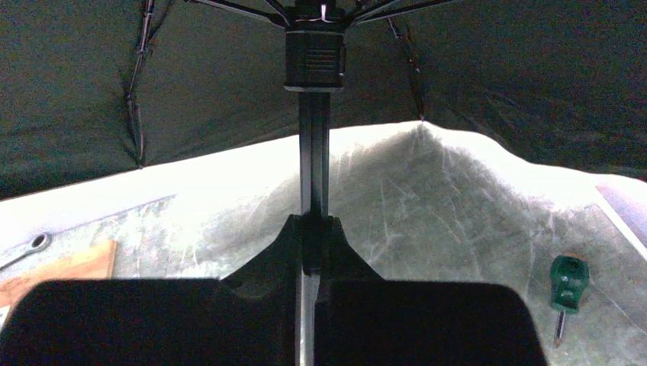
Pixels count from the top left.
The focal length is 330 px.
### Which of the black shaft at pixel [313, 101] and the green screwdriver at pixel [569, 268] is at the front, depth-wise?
The black shaft

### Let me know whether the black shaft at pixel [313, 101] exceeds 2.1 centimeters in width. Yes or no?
No

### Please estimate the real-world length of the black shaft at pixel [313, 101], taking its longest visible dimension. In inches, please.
~1.8 inches

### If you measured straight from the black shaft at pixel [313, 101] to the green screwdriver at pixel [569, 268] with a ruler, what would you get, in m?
~0.364 meters

